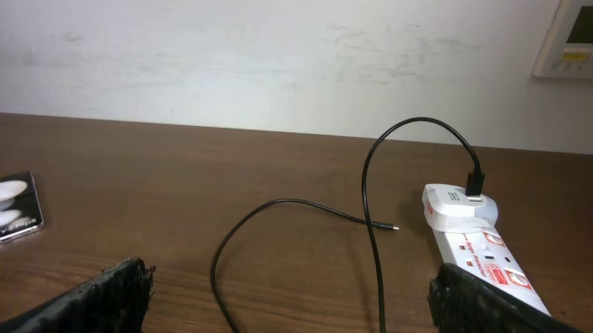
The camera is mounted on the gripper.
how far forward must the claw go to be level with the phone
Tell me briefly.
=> Approximately 23.5 centimetres.
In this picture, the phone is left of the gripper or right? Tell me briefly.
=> Left, that's it.
